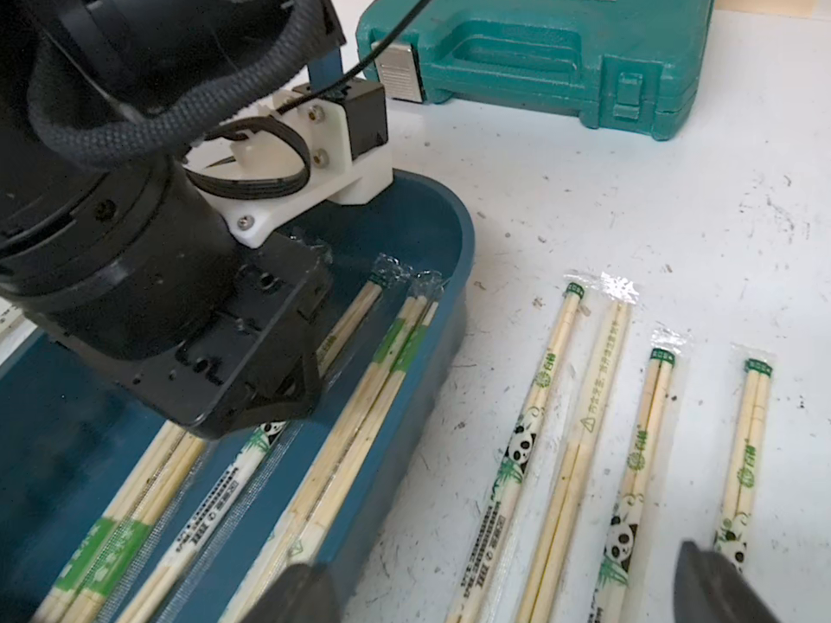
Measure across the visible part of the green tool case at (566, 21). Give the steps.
Real span ≈ 19.6 cm
Opposite edges: (433, 0), (705, 43)
Span in the image = √((705 - 433)² + (43 - 0)²) = 275 px
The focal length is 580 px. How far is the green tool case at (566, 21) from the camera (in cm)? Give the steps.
Distance = focal length × real span / span in the image = 580 × 19.6 / 275 = 41.3 cm
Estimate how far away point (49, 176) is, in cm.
14.6
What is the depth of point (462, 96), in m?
0.444
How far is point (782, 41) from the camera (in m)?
0.467
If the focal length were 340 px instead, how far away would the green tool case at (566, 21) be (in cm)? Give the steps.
Distance = focal length × real span / span in the image = 340 × 19.6 / 275 = 24.2 cm
